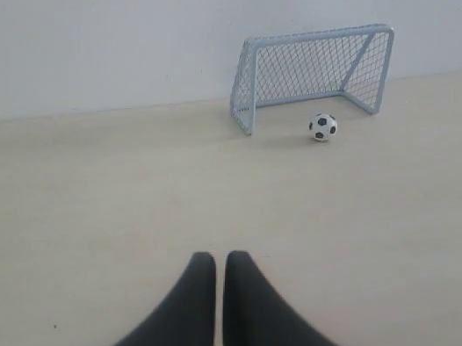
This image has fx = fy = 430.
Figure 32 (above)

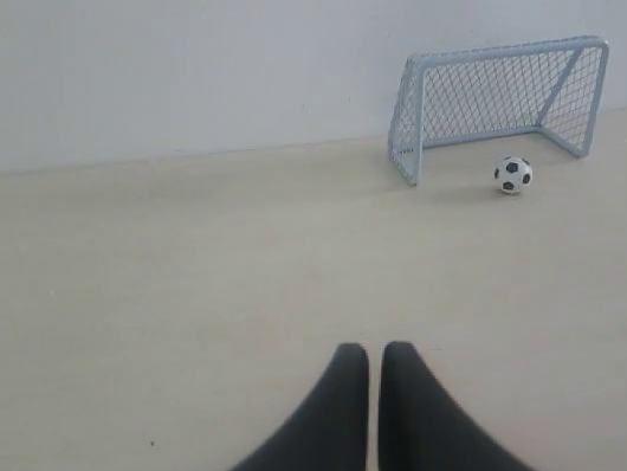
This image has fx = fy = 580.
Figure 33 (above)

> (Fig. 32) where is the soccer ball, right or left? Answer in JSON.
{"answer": "right"}
